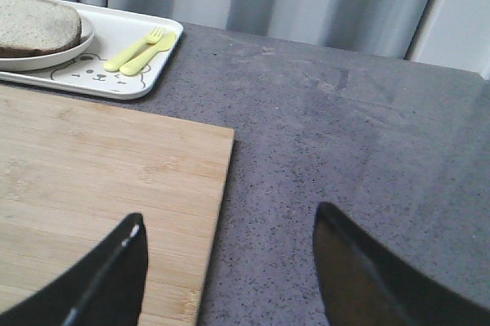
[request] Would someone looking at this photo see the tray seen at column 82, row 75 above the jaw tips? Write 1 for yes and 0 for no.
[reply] 1
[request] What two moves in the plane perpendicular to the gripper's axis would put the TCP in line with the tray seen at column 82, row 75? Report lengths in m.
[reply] 0.185 m left, 0.045 m down
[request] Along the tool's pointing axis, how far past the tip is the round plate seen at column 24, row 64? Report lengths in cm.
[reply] 36.6 cm
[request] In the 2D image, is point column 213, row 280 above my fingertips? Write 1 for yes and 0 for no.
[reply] 0
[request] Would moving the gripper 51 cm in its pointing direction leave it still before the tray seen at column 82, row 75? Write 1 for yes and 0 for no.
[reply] 0
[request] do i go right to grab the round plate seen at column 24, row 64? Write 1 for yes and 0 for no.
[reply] 0
